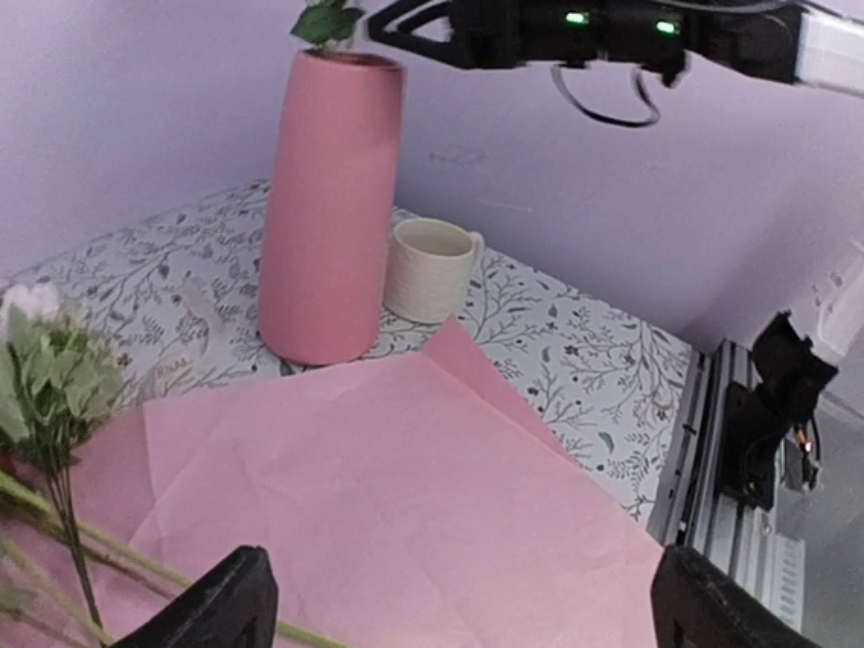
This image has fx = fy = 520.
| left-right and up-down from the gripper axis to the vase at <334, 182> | Left 9.8 centimetres / up 1.8 centimetres |
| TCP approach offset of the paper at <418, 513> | 20.9 centimetres |
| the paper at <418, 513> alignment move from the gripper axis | Left 3.5 centimetres / down 20.6 centimetres |
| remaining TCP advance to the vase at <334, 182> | 31.7 centimetres |
